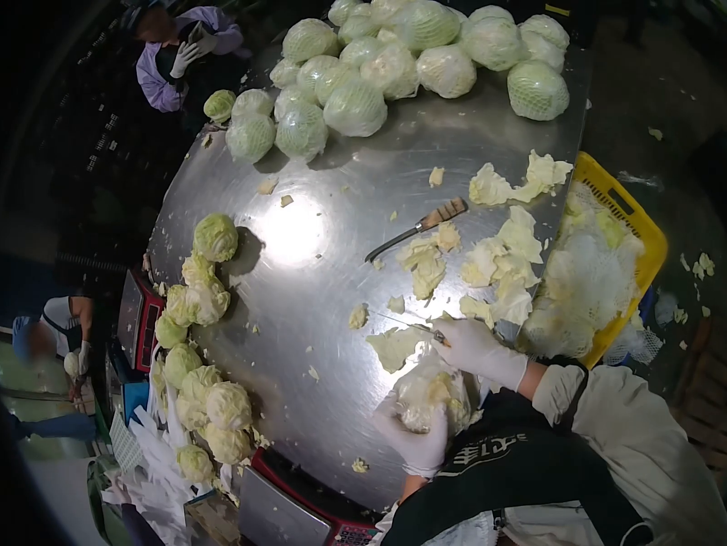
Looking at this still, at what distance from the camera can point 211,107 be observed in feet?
2.31

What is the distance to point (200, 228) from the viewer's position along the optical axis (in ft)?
1.80

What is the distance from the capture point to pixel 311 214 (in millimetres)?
590

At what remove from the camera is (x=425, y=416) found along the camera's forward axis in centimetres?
31.9

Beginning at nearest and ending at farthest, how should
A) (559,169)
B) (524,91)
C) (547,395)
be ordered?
(547,395), (524,91), (559,169)

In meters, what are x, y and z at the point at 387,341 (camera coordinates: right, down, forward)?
(0.039, 0.118, 0.475)

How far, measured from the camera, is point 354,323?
0.50m

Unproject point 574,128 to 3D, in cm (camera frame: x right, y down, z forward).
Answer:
(42.9, -31.9, 40.8)

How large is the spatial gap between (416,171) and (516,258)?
0.26 m

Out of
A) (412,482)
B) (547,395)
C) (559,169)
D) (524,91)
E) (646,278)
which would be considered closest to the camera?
(547,395)

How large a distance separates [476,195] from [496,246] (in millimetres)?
107

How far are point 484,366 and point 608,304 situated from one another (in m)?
0.43

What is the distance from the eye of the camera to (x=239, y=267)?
638 mm

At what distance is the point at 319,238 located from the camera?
0.57 metres

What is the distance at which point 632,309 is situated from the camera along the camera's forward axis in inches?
18.69

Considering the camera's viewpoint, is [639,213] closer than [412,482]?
No

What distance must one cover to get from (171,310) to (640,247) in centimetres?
131.2

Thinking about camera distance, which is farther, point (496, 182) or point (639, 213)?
point (639, 213)

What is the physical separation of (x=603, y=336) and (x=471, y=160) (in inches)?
21.28

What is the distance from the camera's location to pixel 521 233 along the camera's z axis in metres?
0.41

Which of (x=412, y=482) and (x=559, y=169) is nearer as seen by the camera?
(x=412, y=482)

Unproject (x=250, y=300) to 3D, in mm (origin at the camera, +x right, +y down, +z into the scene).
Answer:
(-263, 61, 609)

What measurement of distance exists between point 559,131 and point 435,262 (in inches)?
15.98
